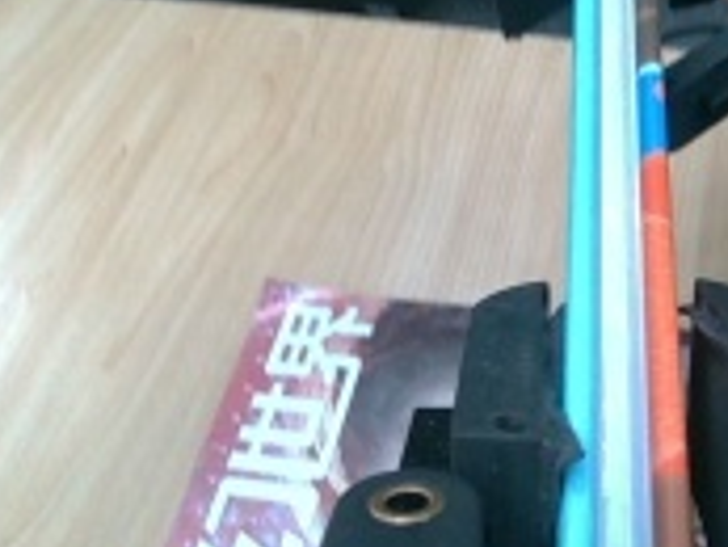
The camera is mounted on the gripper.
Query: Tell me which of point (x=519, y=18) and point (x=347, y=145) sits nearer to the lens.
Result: Point (x=519, y=18) is closest.
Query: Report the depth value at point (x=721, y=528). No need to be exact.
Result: Approximately 8 centimetres.
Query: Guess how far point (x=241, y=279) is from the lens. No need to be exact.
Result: Depth: 48 centimetres.
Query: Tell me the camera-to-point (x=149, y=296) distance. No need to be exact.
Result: About 48 centimetres.
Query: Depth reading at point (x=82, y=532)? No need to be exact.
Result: It's about 41 centimetres away.
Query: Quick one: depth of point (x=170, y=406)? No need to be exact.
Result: About 44 centimetres from the camera.
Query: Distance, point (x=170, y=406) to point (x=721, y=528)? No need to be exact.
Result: It's about 38 centimetres.
